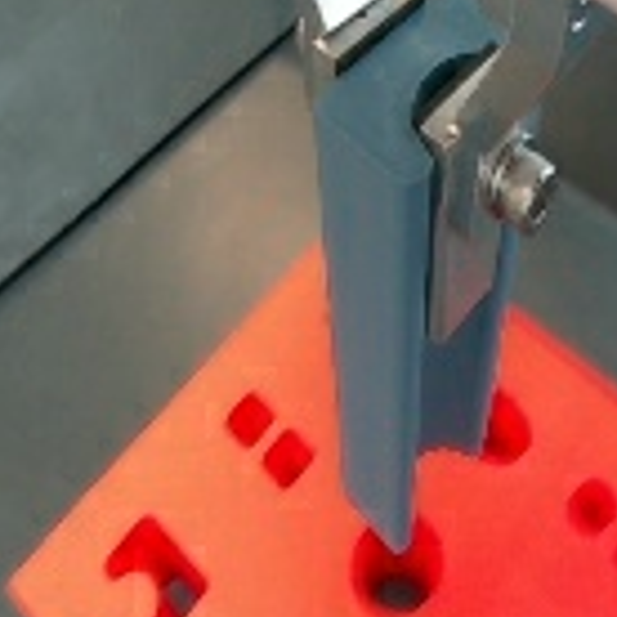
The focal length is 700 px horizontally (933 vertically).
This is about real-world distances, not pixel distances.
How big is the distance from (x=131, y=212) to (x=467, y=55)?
372mm

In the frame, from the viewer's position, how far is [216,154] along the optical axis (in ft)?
1.618

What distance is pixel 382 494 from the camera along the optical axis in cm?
17.3

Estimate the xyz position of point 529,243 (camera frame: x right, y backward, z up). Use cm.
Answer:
(13.8, -42.9, 3.0)

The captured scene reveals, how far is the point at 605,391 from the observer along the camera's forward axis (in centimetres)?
31.3

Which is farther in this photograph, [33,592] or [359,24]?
[33,592]

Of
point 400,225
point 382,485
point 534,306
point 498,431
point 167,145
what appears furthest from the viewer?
point 167,145

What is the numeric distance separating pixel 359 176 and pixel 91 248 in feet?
1.208

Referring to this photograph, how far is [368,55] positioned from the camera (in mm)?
129

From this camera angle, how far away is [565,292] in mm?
407

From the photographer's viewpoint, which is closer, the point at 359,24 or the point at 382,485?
the point at 359,24

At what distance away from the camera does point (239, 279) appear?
0.435m

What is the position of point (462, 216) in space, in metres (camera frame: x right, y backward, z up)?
(0.027, -0.123, 0.012)

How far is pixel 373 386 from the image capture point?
0.499ft

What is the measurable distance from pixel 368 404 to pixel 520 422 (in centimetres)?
18.3

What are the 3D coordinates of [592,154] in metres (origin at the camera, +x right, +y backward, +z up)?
(0.176, -0.426, 0.072)

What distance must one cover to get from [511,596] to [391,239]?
0.620ft

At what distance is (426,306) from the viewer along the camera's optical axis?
0.138 metres

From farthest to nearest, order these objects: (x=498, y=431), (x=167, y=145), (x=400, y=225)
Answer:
(x=167, y=145), (x=498, y=431), (x=400, y=225)

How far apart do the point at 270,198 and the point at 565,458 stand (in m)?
0.241

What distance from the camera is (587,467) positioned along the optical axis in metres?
0.295

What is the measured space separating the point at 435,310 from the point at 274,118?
385 millimetres

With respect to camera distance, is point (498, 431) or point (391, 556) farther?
point (498, 431)
